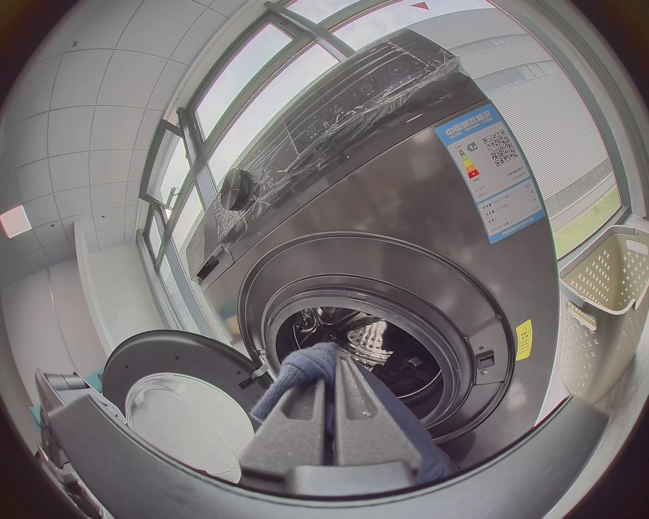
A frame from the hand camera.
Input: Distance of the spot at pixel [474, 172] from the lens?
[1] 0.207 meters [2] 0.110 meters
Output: [2]
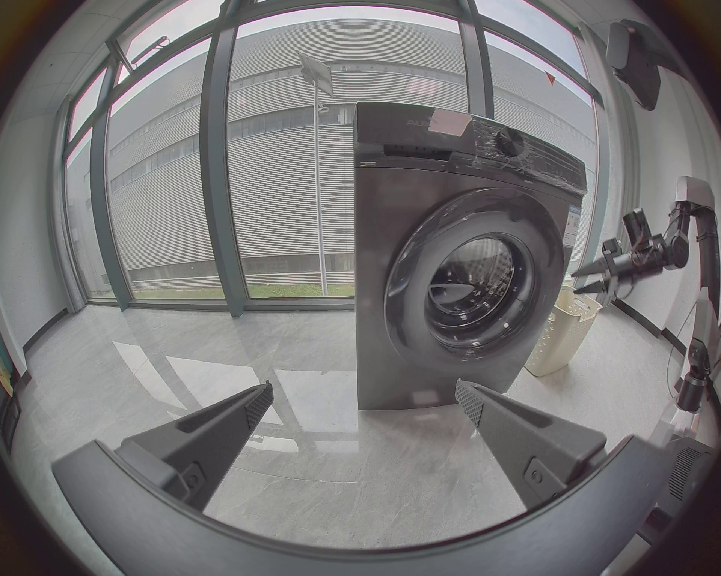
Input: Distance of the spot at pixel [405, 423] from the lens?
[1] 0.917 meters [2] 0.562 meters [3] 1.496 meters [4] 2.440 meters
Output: [2]
